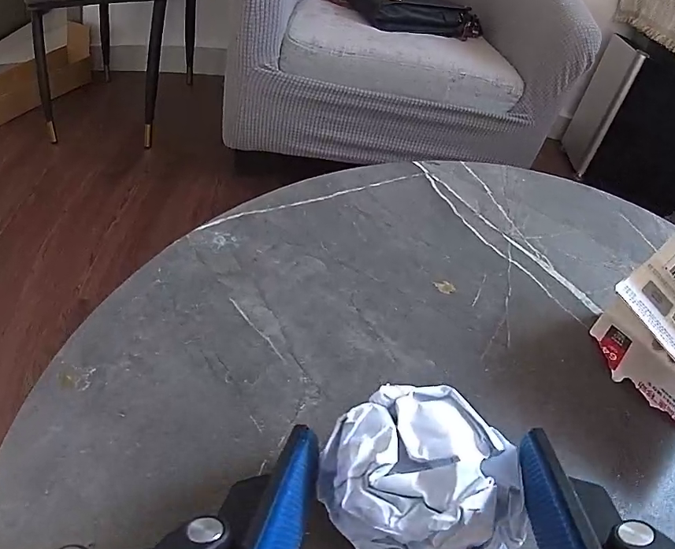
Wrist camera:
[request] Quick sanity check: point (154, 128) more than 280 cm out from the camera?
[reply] No
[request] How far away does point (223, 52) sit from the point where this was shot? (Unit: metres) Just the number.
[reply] 1.414
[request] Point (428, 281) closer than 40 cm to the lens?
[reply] Yes
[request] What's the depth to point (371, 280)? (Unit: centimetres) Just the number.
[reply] 18.6
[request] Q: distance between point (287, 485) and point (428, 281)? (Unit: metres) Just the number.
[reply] 0.116
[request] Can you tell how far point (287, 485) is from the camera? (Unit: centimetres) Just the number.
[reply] 9.3
